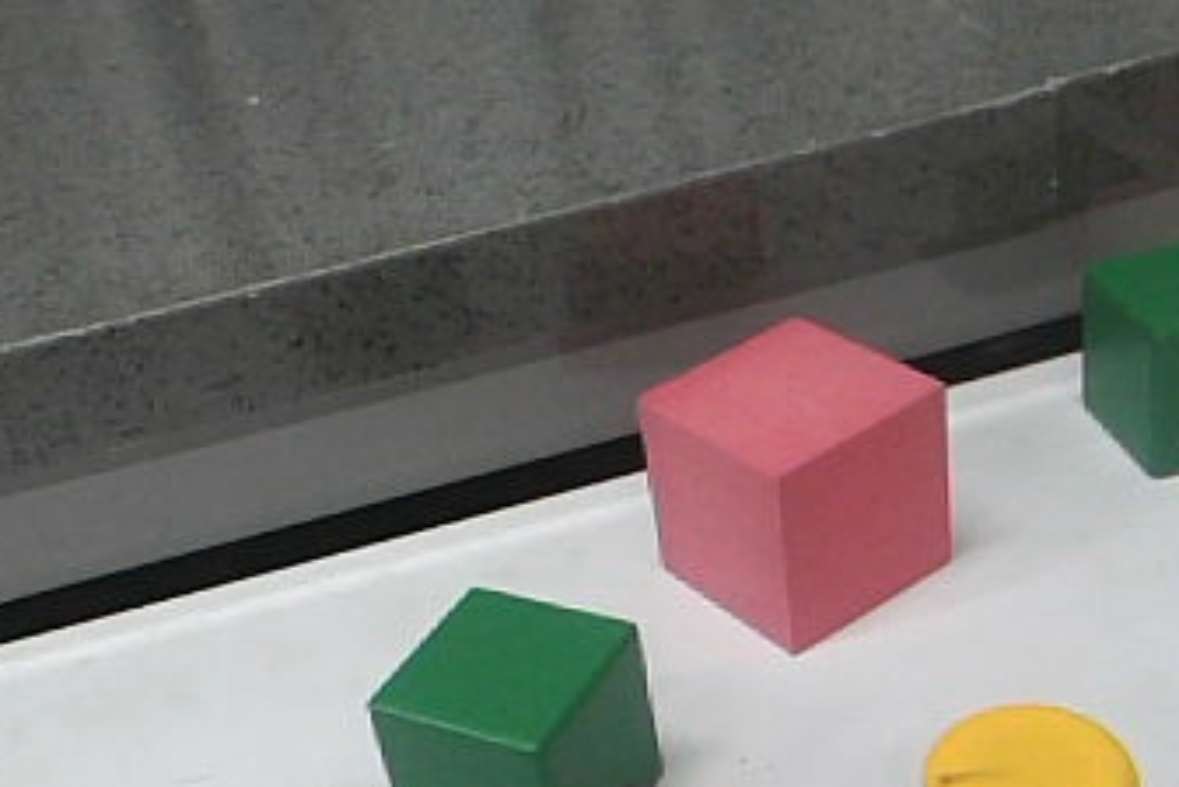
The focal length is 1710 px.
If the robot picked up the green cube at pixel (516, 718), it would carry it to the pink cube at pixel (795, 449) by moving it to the right in the frame.
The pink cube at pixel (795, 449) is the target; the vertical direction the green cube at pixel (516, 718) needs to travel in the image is up.
